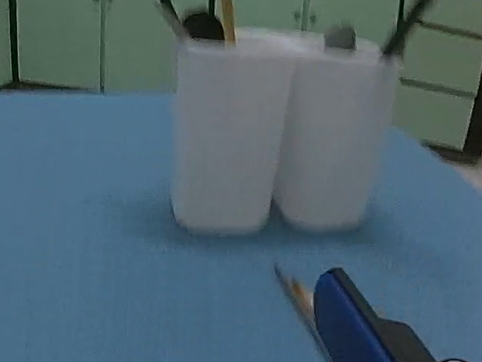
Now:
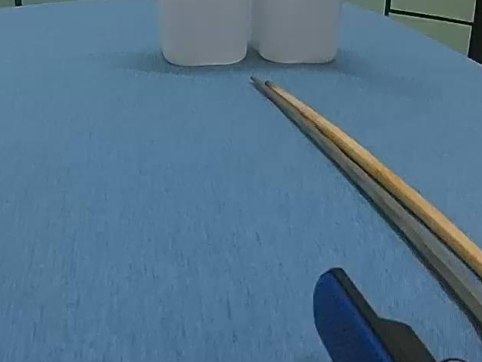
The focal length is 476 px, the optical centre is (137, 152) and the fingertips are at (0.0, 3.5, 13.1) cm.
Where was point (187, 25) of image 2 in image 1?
[206, 184]
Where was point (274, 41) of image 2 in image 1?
[300, 199]
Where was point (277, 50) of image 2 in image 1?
[302, 209]
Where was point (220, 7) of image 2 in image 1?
[248, 170]
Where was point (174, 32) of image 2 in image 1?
[191, 190]
